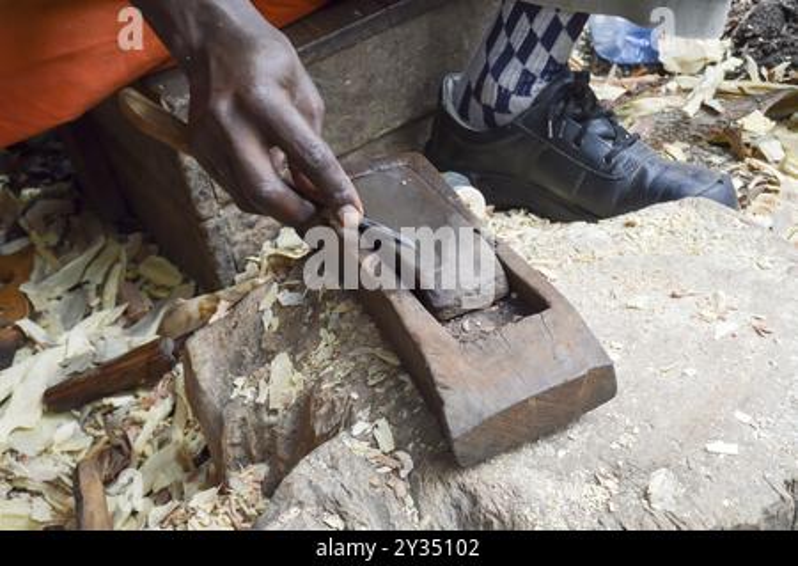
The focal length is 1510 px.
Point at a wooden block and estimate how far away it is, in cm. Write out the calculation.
Position in the image: (492, 345)
Edges: (364, 171), (555, 430)
Size in pixels = √((555 - 364)² + (430 - 171)²) = 322 px
Physical size ≈ 23.0 cm
Depth = focal length × physical size / size in pixels = 1510 × 23.0 / 322 = 107.9 cm
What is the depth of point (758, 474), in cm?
105.9
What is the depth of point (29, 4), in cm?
127.3
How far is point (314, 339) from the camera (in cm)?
118.8
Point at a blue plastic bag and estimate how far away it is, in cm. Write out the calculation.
Position in the image: (623, 41)
Edges: (591, 29), (658, 54)
Size in pixels = √((658 - 591)² + (54 - 29)²) = 72 px
Physical size ≈ 8.0 cm
Depth = focal length × physical size / size in pixels = 1510 × 8.0 / 72 = 167.8 cm
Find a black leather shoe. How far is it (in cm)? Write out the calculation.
Position in the image: (568, 160)
Edges: (433, 135), (735, 192)
Size in pixels = √((735 - 433)² + (192 - 135)²) = 307 px
Physical size ≈ 28.6 cm
Depth = focal length × physical size / size in pixels = 1510 × 28.6 / 307 = 140.7 cm
